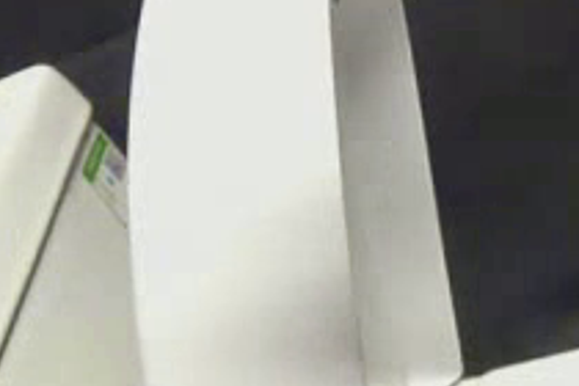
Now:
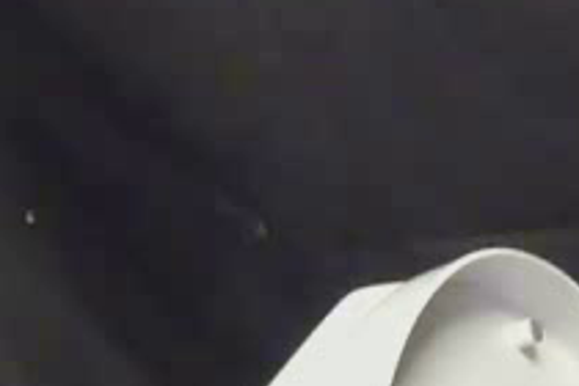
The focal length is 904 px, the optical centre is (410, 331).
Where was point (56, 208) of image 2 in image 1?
out of view
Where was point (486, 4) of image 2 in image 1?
out of view
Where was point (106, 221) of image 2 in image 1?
out of view
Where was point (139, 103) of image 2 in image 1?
out of view
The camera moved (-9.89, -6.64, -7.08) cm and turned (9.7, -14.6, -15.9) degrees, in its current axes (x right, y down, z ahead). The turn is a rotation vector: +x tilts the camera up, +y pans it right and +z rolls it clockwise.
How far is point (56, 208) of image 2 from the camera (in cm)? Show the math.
In image 1: out of view, so can't triangulate
Estimated depth: about 87.8 cm
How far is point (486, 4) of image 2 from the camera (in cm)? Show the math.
In image 1: out of view, so can't triangulate
Estimated depth: about 65.4 cm
